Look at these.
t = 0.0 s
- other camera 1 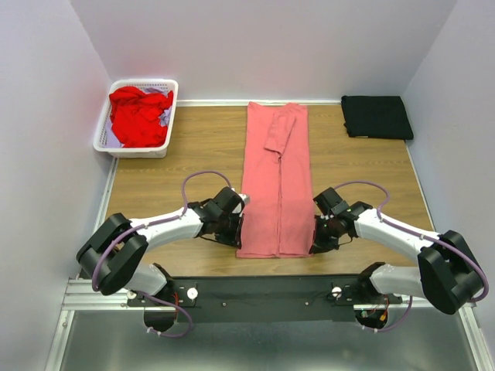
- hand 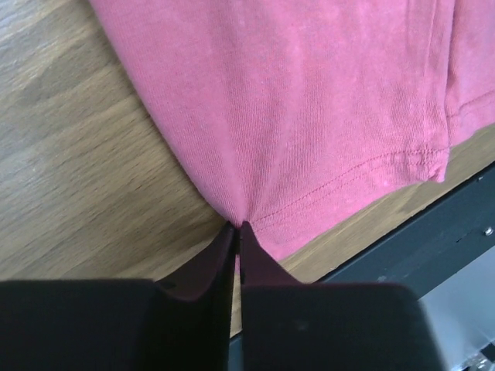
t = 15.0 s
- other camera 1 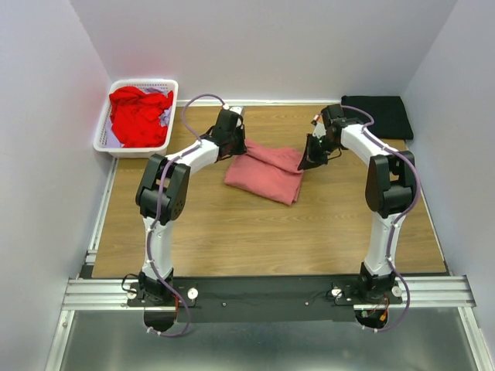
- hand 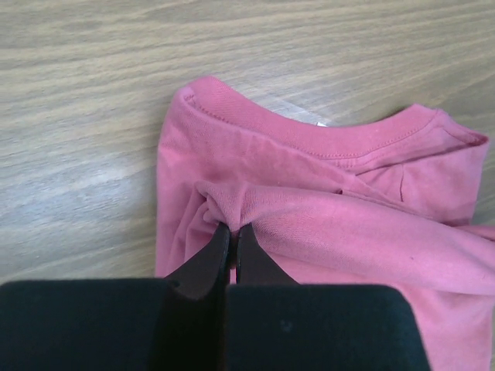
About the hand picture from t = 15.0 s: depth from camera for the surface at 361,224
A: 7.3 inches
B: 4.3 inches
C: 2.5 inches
A: 7.3 inches
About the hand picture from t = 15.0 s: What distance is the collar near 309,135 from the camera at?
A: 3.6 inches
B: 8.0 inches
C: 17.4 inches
B: 8.0 inches
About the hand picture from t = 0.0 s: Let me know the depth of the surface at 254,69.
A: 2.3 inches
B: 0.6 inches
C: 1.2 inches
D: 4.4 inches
D: 4.4 inches
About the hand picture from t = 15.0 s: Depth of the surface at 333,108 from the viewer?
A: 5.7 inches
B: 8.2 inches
B: 8.2 inches
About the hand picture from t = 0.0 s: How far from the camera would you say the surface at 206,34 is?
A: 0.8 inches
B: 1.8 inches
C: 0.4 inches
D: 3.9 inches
D: 3.9 inches
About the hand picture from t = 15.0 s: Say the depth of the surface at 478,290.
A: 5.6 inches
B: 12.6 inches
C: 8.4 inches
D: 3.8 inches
C: 8.4 inches
